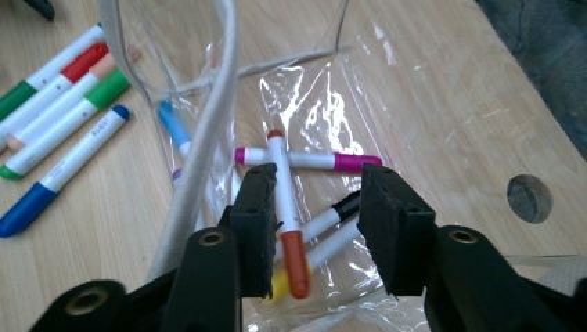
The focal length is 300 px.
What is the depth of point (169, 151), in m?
0.272
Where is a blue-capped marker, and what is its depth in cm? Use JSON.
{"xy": [39, 197], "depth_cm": 23.7}
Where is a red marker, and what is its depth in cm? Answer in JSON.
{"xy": [292, 238], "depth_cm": 23.5}
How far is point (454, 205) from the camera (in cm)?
28.9
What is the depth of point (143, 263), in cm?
24.5
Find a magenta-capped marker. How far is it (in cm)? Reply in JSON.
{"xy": [249, 155], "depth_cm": 26.3}
